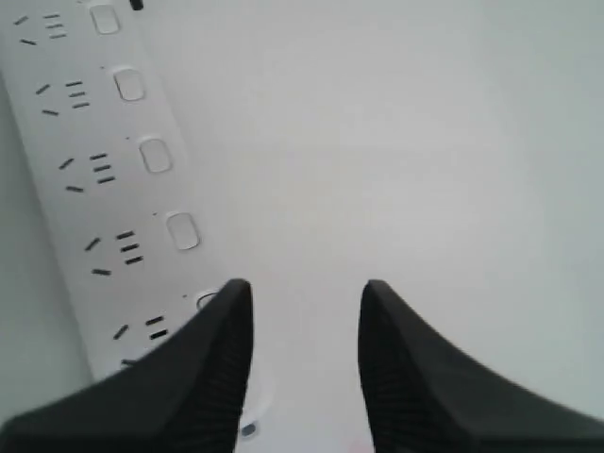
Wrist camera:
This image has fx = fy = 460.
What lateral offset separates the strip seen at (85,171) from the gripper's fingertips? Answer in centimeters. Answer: 10.5 cm left
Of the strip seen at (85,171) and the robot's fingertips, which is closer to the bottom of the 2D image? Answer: the robot's fingertips
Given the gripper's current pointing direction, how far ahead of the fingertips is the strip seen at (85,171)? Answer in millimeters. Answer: 119 mm
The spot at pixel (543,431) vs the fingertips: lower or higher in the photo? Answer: lower
